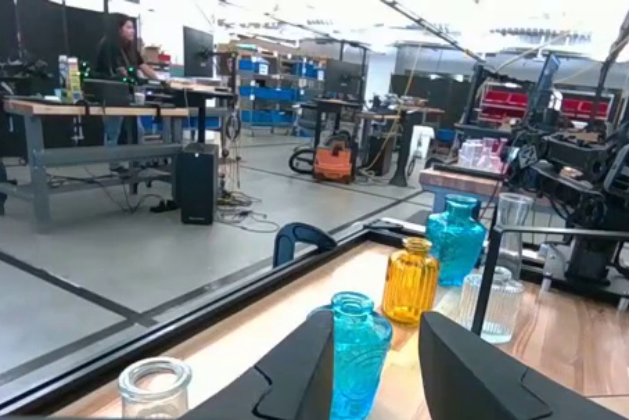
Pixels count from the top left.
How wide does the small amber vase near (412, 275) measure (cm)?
6cm
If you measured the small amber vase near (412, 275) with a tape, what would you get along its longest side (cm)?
10cm
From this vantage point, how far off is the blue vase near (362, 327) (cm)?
34cm
